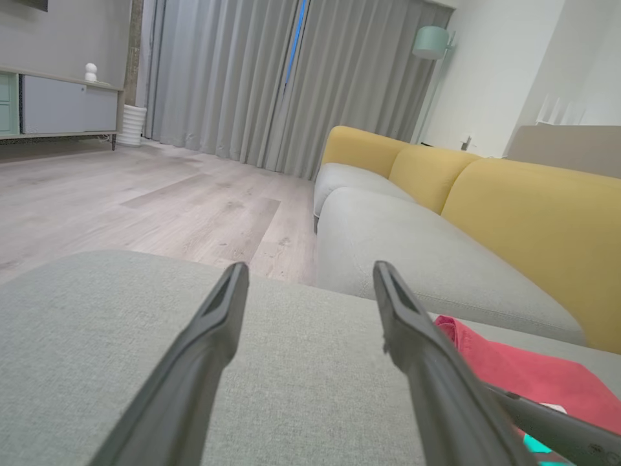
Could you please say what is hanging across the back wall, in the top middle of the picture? Long curtains
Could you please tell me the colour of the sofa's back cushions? Yellow
Figure out whether pixel 4,113 or pixel 319,139 is nearer the camera. pixel 4,113
distance from camera to pixel 345,79? Round it. 3.4 metres
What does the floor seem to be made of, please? Light wood planks
In terms of distance from the camera, by what margin does the yellow backrest near 572,239 exceed the garment near 515,379? Round it. 0.6 metres
Looking at this photo, what's the depth of pixel 482,91? Round it. 2.2 metres
